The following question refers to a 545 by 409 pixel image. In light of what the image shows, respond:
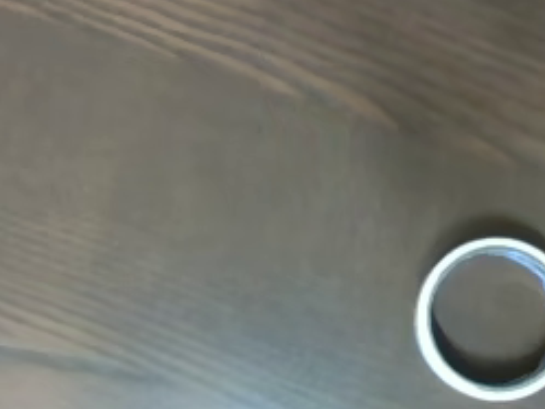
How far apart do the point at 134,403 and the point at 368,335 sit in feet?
0.450

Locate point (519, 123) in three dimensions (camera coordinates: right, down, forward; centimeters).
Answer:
(15.1, -5.0, 42.0)

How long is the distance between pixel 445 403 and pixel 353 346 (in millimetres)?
63

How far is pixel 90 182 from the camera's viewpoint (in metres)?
0.441

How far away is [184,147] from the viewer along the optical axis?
17.28 inches

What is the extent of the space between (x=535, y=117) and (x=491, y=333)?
0.135m

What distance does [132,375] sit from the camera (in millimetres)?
418

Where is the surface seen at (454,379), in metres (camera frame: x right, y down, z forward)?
(0.099, 0.096, 0.376)

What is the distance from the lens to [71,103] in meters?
0.451

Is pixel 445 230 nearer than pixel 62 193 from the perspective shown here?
Yes

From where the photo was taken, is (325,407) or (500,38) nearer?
(325,407)

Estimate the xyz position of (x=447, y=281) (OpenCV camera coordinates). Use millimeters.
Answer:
(103, 45, 407)

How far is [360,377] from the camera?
0.403 m

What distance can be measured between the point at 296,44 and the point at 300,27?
0.038 feet

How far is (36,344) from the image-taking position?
427mm

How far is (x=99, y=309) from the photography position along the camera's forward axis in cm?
42.7

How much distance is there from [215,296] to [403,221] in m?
0.118

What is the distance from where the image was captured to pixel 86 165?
44.3 centimetres

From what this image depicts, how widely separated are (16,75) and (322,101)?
0.181 meters

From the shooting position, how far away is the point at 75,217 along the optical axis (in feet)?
1.438

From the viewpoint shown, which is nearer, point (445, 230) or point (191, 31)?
point (445, 230)
